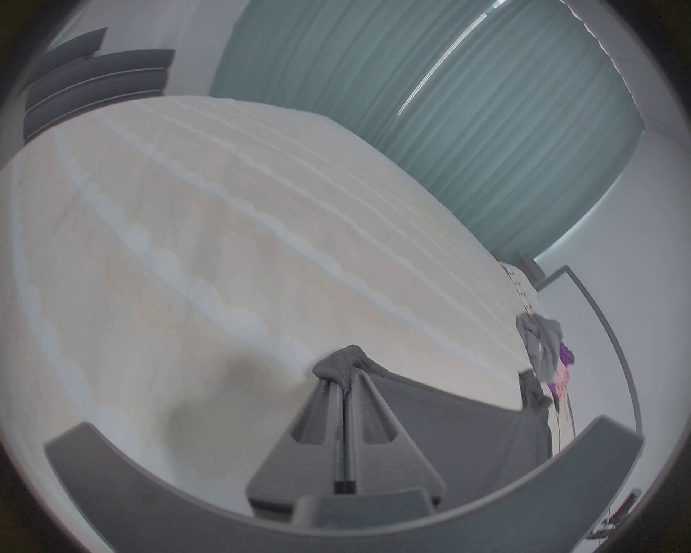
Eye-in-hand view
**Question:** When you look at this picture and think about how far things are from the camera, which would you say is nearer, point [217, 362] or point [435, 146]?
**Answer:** point [217, 362]

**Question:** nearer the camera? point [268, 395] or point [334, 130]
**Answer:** point [268, 395]

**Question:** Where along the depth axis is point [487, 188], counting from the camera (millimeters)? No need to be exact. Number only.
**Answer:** 1110

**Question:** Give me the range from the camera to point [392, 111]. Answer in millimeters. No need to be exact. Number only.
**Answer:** 977

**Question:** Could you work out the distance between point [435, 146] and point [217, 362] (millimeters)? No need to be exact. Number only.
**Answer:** 1521

